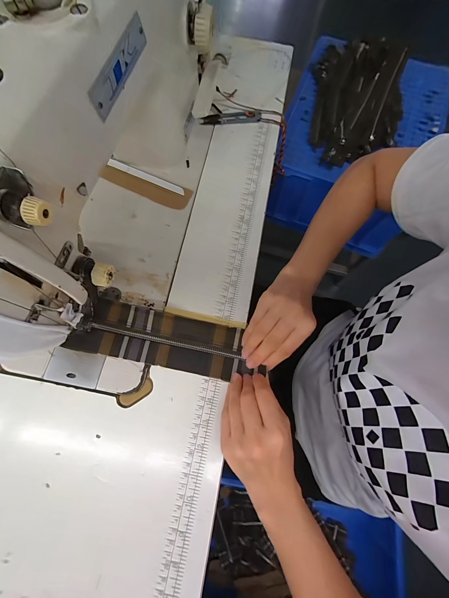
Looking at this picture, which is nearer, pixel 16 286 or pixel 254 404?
pixel 16 286

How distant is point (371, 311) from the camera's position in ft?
0.949

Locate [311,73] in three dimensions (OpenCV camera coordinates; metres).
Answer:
(0.207, -0.538, 0.625)

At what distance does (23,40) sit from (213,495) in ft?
1.321

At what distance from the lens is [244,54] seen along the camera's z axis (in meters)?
0.494

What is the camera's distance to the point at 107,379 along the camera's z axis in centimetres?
31.0

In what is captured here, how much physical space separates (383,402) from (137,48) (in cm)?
38.3

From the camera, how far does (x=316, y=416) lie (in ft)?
1.335

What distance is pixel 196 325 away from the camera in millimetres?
329

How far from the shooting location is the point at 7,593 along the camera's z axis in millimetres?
246

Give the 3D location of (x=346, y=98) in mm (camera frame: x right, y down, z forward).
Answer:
(261, -428, 558)

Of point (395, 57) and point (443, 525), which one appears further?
point (395, 57)

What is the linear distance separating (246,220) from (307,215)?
30.6 cm

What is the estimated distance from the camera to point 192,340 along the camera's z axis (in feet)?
1.073

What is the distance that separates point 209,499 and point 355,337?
23.2cm

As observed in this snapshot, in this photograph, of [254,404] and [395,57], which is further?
[395,57]

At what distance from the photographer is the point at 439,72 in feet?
2.044

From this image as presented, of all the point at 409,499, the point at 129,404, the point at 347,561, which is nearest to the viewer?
the point at 409,499

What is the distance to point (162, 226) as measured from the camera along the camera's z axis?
14.87 inches

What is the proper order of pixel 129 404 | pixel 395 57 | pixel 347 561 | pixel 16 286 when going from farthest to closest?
pixel 347 561
pixel 395 57
pixel 129 404
pixel 16 286

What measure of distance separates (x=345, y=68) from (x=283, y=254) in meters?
0.566

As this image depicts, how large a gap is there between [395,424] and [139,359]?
269mm

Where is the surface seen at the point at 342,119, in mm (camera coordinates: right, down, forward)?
(250, -382, 556)
